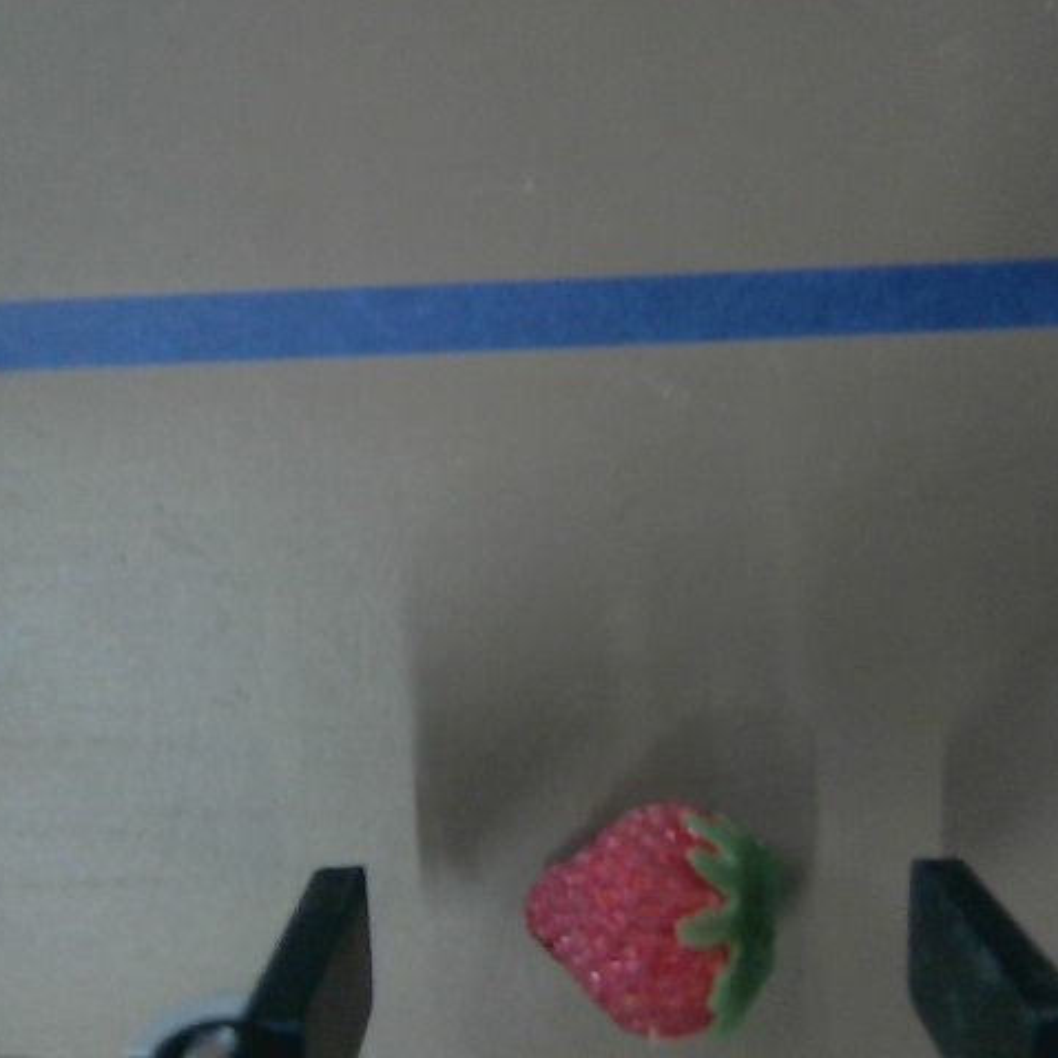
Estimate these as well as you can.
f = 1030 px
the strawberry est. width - 3.0cm
